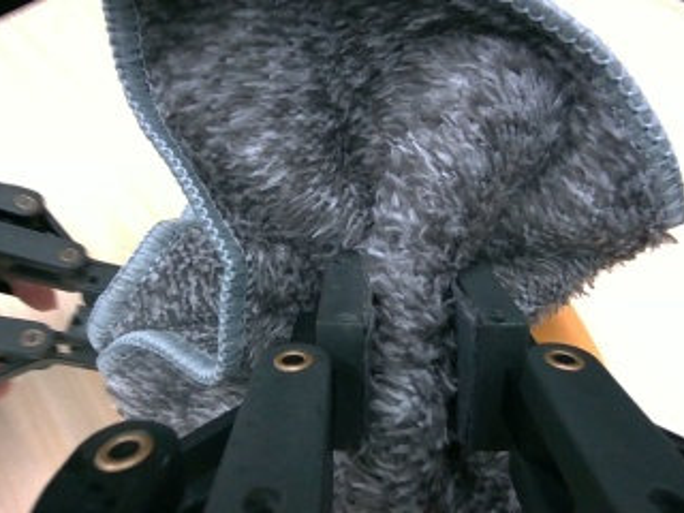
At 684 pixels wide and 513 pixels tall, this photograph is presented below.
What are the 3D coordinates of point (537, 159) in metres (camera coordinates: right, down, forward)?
(0.036, -0.018, 0.085)

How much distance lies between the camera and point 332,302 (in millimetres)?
79

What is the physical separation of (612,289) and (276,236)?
20.5cm

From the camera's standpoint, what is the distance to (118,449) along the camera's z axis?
0.06 meters

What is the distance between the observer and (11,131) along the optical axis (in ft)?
1.12

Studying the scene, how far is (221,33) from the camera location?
8.5 cm

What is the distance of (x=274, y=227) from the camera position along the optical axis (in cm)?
9.4

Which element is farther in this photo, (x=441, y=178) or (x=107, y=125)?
(x=107, y=125)

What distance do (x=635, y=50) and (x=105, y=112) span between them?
0.38m

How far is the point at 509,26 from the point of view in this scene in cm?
8.1

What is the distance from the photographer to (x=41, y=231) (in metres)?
0.16

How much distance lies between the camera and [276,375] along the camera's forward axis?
6.6cm

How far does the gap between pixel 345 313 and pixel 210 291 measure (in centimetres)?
3.4

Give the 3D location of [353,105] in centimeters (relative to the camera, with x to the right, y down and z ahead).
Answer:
(0.2, -3.0, 9.2)

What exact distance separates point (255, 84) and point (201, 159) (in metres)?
0.02

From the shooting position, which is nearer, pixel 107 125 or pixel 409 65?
pixel 409 65

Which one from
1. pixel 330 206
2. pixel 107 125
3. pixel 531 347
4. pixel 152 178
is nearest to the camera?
pixel 531 347

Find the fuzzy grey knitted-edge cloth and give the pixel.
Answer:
(402, 161)
